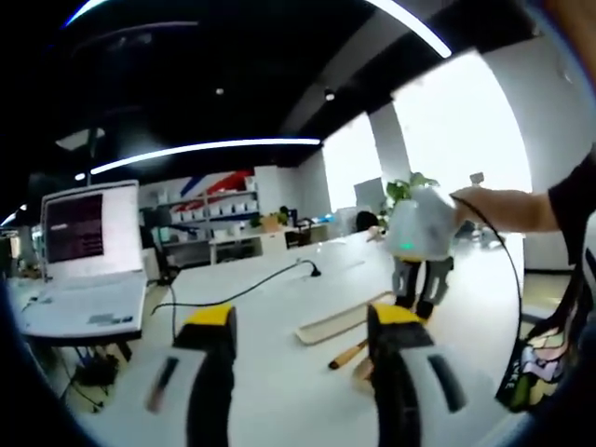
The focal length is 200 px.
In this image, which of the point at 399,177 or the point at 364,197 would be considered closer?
the point at 399,177

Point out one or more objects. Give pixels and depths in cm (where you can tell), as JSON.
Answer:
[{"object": "lid", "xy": [337, 321], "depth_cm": 33.2}, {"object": "wooden utensil", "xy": [348, 354], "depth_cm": 22.6}, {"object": "open laptop", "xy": [86, 251]}, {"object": "cable", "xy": [244, 291]}]

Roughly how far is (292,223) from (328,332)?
293.3cm

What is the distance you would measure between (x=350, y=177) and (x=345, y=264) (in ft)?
10.82

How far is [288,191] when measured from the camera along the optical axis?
5468 mm

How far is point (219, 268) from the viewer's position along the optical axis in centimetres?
89.7

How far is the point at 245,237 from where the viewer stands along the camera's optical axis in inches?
113.26

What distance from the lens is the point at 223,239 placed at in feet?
9.28

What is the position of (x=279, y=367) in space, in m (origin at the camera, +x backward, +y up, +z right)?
(-0.222, -0.212, -0.034)

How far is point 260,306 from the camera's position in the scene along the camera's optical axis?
44.3 centimetres

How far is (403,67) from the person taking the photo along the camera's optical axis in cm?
177.5

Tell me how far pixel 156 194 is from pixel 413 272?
18.017 feet

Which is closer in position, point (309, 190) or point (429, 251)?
point (429, 251)

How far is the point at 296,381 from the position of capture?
190 millimetres

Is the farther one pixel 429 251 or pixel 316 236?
pixel 316 236

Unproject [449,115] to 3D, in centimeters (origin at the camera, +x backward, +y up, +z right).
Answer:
(-168.1, 132.8, 185.4)

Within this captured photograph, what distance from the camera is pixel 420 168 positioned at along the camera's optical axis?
2.30 metres

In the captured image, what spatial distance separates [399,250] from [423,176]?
895 millimetres
